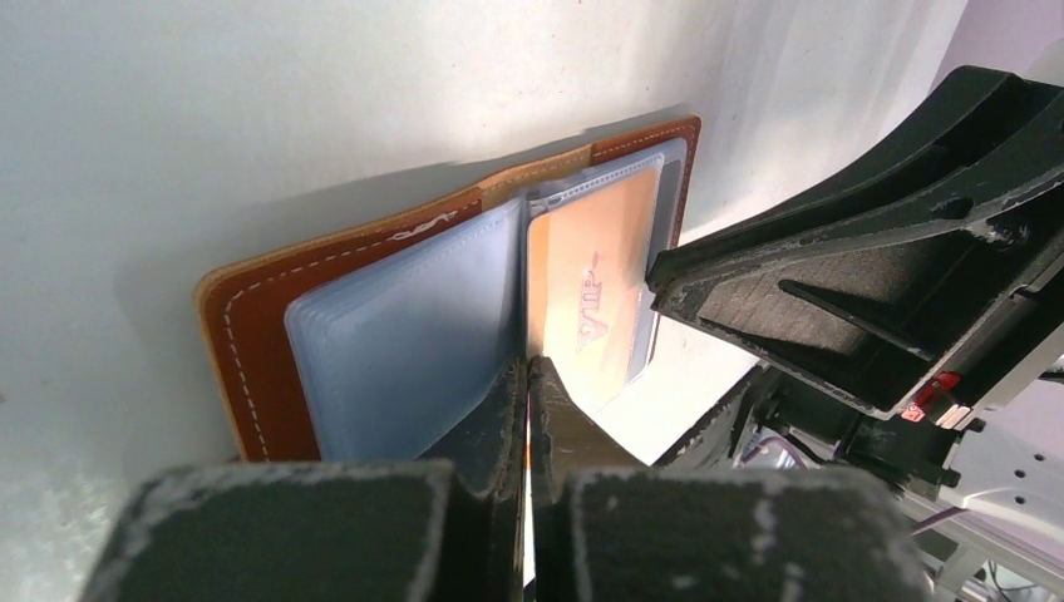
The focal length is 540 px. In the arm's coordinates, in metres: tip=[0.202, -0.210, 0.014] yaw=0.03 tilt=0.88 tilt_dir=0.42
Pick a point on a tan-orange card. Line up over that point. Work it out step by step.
Tan-orange card: pixel (589, 238)
Going straight down, the gripper lands at: (503, 352)
Error right in the image: about 0.028 m
Error up in the image: about 0.028 m
Image right, in the arm's axes = (cos(yaw), sin(yaw)) = (cos(0.03), sin(0.03)) = (1.000, 0.030)
Image up, in the arm's axes = (-sin(yaw), cos(yaw)) = (-0.030, 1.000)
Move = error right * image right + error up * image up = 0.028 * (1.000, 0.030) + 0.028 * (-0.030, 1.000) = (0.027, 0.029) m
Target = tip + move = (0.202, -0.210) + (0.027, 0.029) = (0.229, -0.181) m
Distance to move = sqrt(0.027^2 + 0.029^2) = 0.040 m
Lined up already (within 0.02 m)? 0.040 >= 0.02, so no
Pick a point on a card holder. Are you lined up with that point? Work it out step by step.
Card holder: pixel (245, 294)
Going straight down, the gripper lands at: (503, 352)
Error right in the image: about -0.062 m
Error up in the image: about 0.051 m
Image right, in the arm's axes = (cos(yaw), sin(yaw)) = (cos(0.03), sin(0.03)) = (1.000, 0.030)
Image up, in the arm's axes = (-sin(yaw), cos(yaw)) = (-0.030, 1.000)
Move = error right * image right + error up * image up = -0.062 * (1.000, 0.030) + 0.051 * (-0.030, 1.000) = (-0.064, 0.049) m
Target = tip + move = (0.202, -0.210) + (-0.064, 0.049) = (0.138, -0.161) m
Distance to move = sqrt((-0.064)^2 + 0.049^2) = 0.081 m
Lined up (within 0.02 m)? 0.081 >= 0.02, so no
